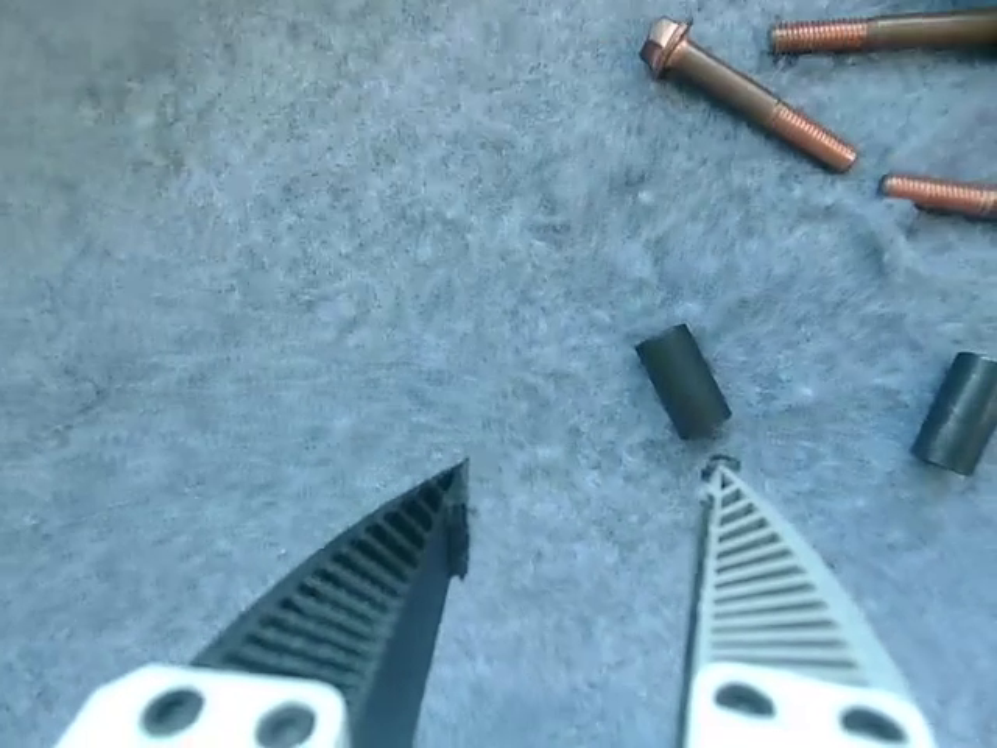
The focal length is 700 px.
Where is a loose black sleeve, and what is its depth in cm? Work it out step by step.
Location: (681, 382)
Opposite edges: (659, 398), (711, 371)
Apparent size = √((711 − 659)² + (398 − 371)²) = 59 px
Real size ≈ 1.8 cm
Distance = focal length × real size / apparent size = 700 × 1.8 / 59 = 21.4 cm
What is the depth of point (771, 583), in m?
0.09
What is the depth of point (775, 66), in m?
0.22
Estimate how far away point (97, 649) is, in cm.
27.7
